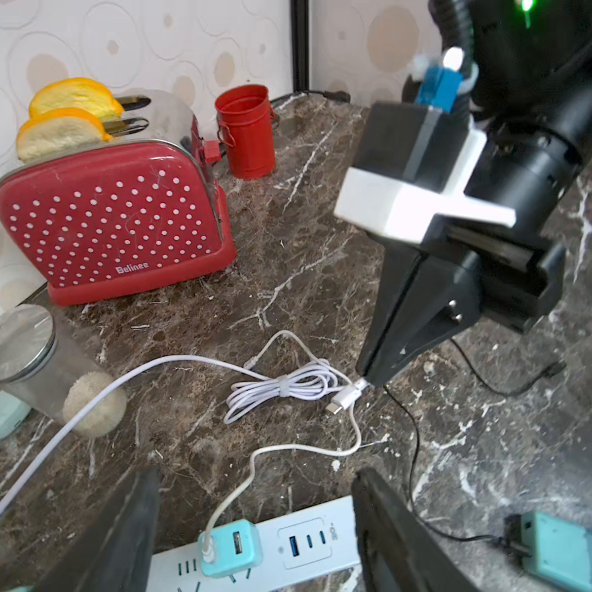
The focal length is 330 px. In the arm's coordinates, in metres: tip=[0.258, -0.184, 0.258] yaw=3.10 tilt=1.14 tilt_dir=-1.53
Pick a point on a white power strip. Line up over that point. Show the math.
White power strip: at (307, 541)
Where the gripper would land: (303, 542)
Gap right in the picture ≈ 0.003 m
Gap up in the picture ≈ 0.000 m
Picture right, in the arm's axes = (cos(yaw), sin(yaw)) = (cos(3.10), sin(3.10)) = (-0.999, 0.042)
Picture up, in the arm's axes = (-sin(yaw), cos(yaw)) = (-0.042, -0.999)
Move = gap right * picture right + gap up * picture up = 0.003 * (-0.999, 0.042) + 0.000 * (-0.042, -0.999) = (-0.003, 0.000) m
New position = tip + move = (0.258, -0.184) + (-0.003, 0.000) = (0.255, -0.184) m
Distance to move = sqrt((-0.003)^2 + 0.000^2) = 0.003 m
Lined up already (within 0.02 m)? 0.003 < 0.02, so yes
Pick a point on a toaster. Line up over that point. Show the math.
Toaster: at (113, 212)
Where the gripper would land: (303, 542)
Gap right in the picture ≈ -0.184 m
Gap up in the picture ≈ 0.294 m
Picture right, in the arm's axes = (cos(yaw), sin(yaw)) = (cos(3.10), sin(3.10)) = (-0.999, 0.042)
Picture up, in the arm's axes = (-sin(yaw), cos(yaw)) = (-0.042, -0.999)
Move = gap right * picture right + gap up * picture up = -0.184 * (-0.999, 0.042) + 0.294 * (-0.042, -0.999) = (0.171, -0.301) m
New position = tip + move = (0.258, -0.184) + (0.171, -0.301) = (0.429, -0.485) m
Distance to move = sqrt(0.171^2 + (-0.301)^2) = 0.346 m
Lined up already (within 0.02 m)? 0.346 >= 0.02, so no
